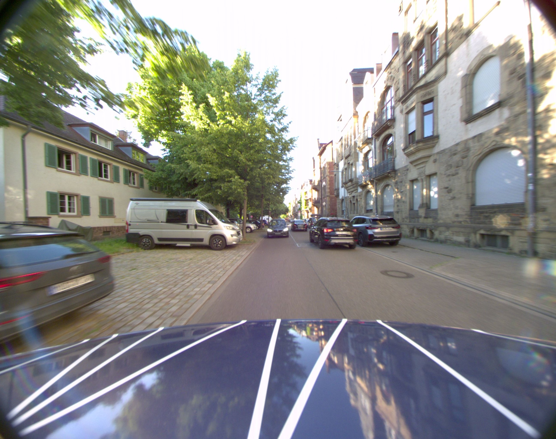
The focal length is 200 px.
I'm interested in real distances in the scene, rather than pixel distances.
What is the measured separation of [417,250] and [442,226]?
226cm

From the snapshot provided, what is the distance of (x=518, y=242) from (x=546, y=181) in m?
2.03

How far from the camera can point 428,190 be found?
35.5ft

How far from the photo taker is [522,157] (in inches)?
255

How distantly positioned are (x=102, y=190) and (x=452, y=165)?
72.9 feet

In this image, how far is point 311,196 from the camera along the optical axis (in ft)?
205

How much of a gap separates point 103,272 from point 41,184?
534 inches

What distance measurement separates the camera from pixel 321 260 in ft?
24.6

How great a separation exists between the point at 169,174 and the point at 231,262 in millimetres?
12293

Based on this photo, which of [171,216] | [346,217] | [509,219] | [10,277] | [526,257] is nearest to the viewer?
[10,277]

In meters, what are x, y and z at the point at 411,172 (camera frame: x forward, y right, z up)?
(11.98, 8.11, 3.03)

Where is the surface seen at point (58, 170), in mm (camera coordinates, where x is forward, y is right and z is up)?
(12067, -13629, 3165)

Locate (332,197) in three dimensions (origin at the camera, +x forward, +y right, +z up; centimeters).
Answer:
(3383, 918, 413)

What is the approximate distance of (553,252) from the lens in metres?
5.71

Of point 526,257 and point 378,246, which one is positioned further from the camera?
point 378,246

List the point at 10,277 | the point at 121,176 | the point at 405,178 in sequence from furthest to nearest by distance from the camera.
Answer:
the point at 121,176 → the point at 405,178 → the point at 10,277

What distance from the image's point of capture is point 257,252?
385 inches

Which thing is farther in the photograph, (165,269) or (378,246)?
(378,246)

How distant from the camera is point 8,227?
9.70 metres

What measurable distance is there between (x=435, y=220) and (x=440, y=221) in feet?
0.93

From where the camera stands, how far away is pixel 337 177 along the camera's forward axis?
27121 millimetres

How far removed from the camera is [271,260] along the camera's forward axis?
7912 mm

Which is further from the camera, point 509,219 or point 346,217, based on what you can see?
point 346,217
